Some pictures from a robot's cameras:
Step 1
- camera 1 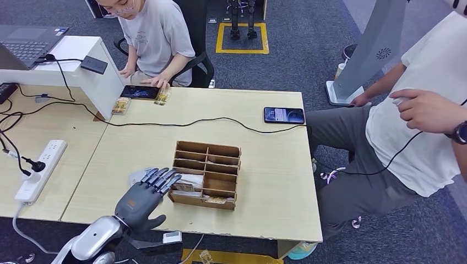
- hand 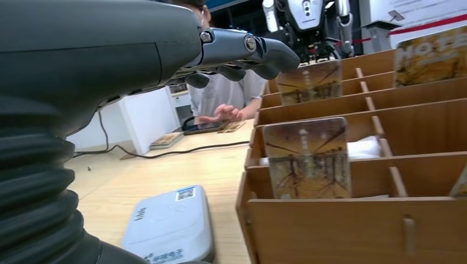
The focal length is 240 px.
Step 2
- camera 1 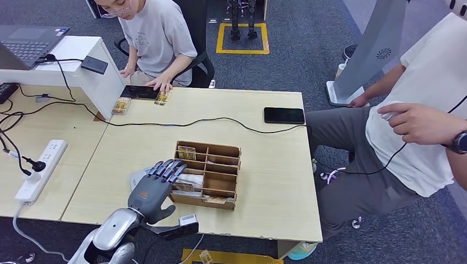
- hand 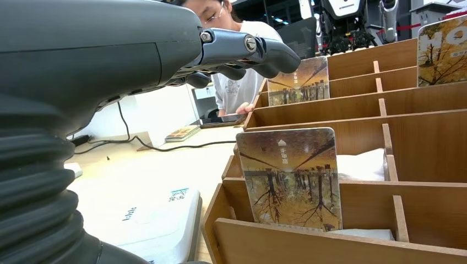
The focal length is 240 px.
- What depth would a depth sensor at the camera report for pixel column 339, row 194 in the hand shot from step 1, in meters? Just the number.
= 0.169
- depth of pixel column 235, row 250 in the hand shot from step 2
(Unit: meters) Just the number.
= 0.144
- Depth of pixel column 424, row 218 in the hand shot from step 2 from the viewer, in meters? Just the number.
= 0.115
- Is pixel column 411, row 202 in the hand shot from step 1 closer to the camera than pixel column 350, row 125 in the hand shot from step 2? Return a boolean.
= True
